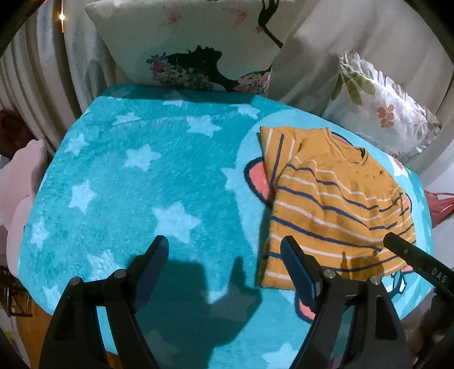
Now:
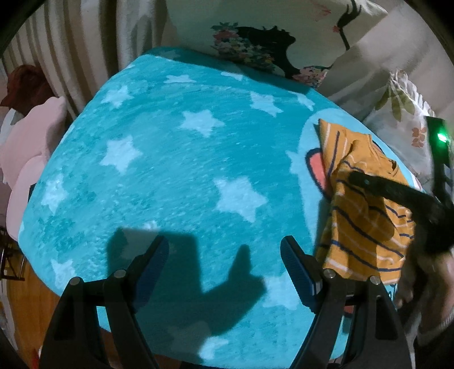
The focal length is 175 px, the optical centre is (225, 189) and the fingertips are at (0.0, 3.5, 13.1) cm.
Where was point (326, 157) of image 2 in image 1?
[268, 165]
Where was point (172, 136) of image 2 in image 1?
[118, 175]
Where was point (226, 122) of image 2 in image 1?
[163, 153]
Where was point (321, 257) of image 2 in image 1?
[263, 269]
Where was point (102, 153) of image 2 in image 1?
[69, 197]
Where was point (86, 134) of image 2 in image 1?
[56, 182]
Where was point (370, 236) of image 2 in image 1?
[329, 237]
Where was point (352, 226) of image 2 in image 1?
[301, 232]
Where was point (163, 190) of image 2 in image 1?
[113, 223]
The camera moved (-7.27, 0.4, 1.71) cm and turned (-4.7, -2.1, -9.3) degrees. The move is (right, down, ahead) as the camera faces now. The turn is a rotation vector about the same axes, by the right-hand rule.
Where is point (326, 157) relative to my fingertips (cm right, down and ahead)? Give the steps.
In image 1: (268, 165)
Lens distortion: too large to triangulate
Estimated depth ~ 22.3 cm
Right of the camera ~ 14.9 cm
Down from the camera ~ -4.7 cm
From the fingertips = (right, down, depth) - fingertips = (14.9, -4.7, 22.3) - (0.0, 3.5, 13.1) = (14.9, -8.2, 9.2) cm
Would the fingertips close on that exact spot? no
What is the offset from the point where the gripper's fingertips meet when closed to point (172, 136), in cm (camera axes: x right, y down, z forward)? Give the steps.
In image 1: (118, 175)
Lens distortion: too large to triangulate
Estimated depth ~ 19.9 cm
Right of the camera ~ -6.3 cm
Down from the camera ~ -6.5 cm
From the fingertips = (right, down, depth) - fingertips = (-6.3, -6.5, 19.9) - (0.0, 3.5, 13.1) = (-6.3, -10.0, 6.8) cm
Would the fingertips close on that exact spot? no
